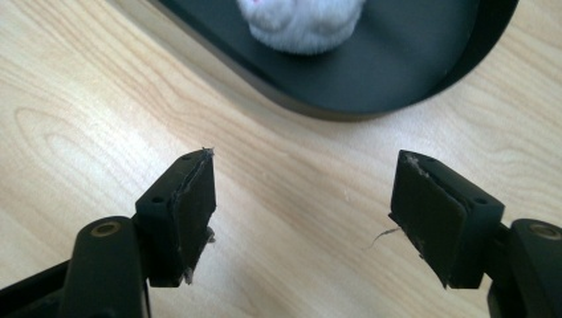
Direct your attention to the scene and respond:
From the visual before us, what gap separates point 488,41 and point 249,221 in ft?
0.489

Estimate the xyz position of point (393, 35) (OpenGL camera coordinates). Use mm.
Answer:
(62, 68, -158)

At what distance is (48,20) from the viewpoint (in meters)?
0.159

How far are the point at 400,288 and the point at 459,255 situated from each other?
0.103m

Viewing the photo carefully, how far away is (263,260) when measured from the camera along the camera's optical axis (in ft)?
0.515

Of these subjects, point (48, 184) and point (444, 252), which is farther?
point (48, 184)

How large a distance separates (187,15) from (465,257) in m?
0.168

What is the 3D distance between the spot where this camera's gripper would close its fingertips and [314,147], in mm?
49

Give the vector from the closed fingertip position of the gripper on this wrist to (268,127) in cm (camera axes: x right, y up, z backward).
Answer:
(-1.5, 2.4, -4.6)

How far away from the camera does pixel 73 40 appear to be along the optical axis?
6.26 inches

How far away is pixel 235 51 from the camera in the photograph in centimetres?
15.8

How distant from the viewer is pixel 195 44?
159 mm

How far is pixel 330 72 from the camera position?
15.8cm

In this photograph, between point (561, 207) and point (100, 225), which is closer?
point (100, 225)

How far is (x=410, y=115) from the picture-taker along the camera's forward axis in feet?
0.524

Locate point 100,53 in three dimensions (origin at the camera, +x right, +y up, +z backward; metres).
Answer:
(-0.100, 0.058, -0.159)

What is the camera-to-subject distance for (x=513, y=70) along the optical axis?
16.1 cm

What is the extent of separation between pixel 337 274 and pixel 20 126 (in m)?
0.192

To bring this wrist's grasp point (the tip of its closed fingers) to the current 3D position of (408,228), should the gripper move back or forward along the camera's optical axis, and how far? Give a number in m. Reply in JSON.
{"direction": "back", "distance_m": 0.021}

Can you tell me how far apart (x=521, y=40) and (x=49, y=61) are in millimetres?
264

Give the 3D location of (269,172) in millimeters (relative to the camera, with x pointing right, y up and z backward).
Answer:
(-6, -8, -158)

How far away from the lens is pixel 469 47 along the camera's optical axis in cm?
15.2

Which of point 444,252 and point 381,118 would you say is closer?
point 444,252

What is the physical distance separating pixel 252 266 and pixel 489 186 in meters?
0.139

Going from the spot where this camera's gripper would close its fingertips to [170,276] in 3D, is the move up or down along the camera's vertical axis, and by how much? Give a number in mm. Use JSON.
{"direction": "down", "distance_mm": 23}
